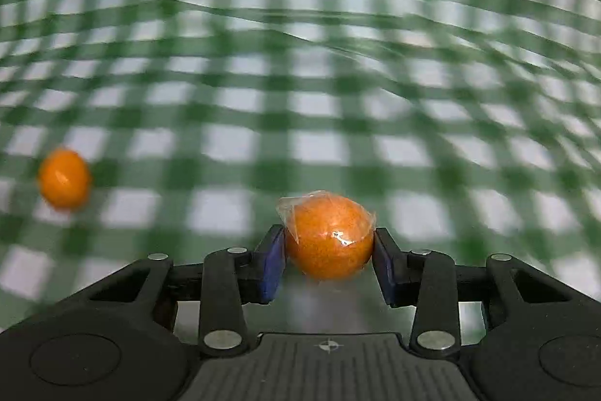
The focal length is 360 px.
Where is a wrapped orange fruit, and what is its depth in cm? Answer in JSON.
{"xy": [329, 237], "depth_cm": 12.1}
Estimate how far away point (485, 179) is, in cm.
23.9
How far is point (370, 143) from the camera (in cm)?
25.9
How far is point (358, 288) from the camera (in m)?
0.174
